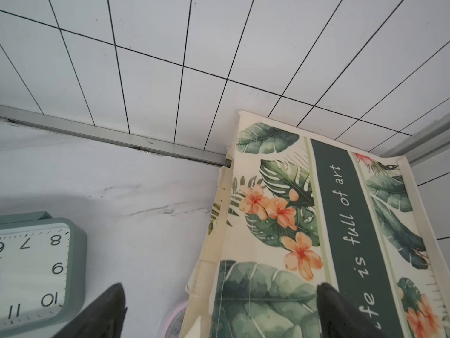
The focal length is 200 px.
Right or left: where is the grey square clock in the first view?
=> left
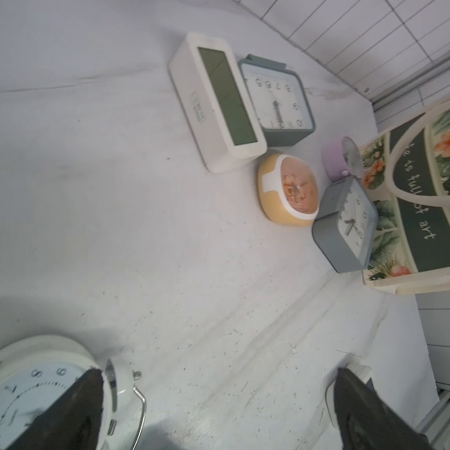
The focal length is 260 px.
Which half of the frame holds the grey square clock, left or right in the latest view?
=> right
